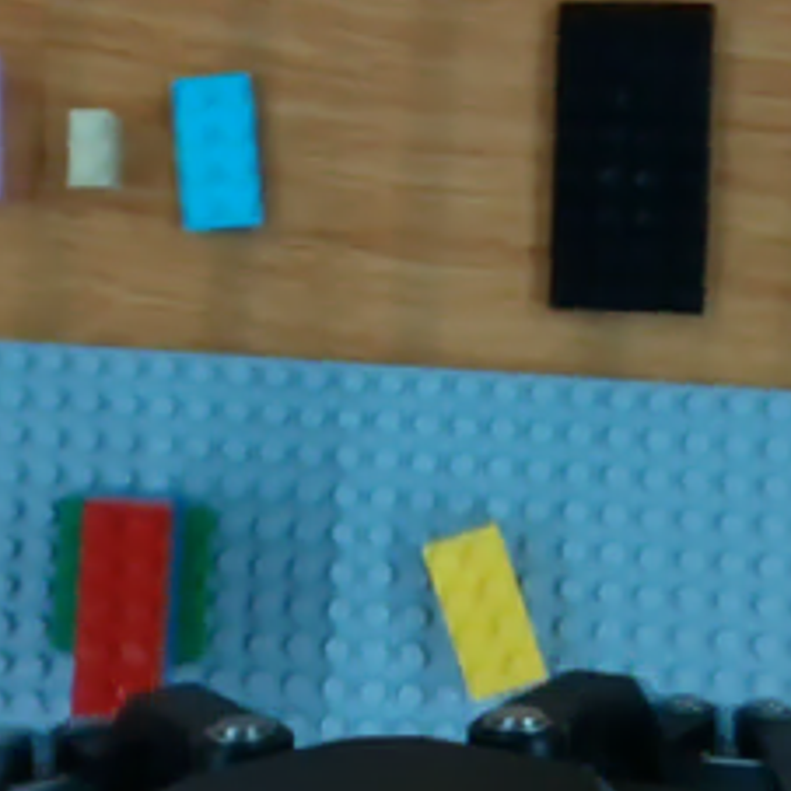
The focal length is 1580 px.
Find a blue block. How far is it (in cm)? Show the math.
Position in the image: (218, 148)
Endpoints: (211, 79), (223, 229)
Span in the image = sqrt((223 - 211)**2 + (229 - 79)**2) = 150 px
True span ~ 3.2 cm
Distance = focal length * true span / span in the image = 1580 * 3.2 / 150 = 33.7 cm
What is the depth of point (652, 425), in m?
0.327
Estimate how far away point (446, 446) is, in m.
0.331
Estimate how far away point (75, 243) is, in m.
0.338
